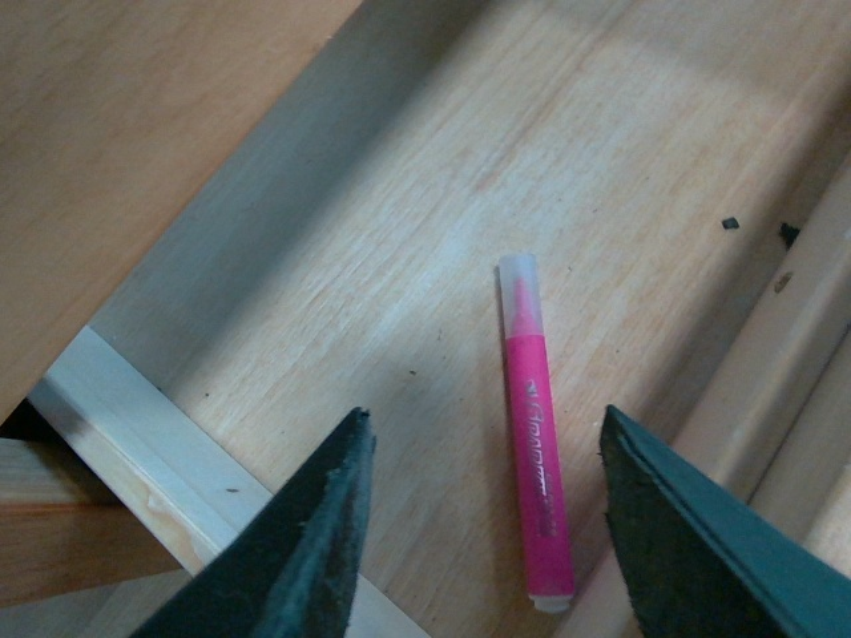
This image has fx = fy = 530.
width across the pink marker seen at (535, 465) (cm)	1.6
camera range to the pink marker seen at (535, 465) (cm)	19.5
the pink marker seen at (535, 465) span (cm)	14.1
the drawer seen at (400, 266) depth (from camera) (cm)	24.5
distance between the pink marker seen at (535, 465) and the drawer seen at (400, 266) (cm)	10.7
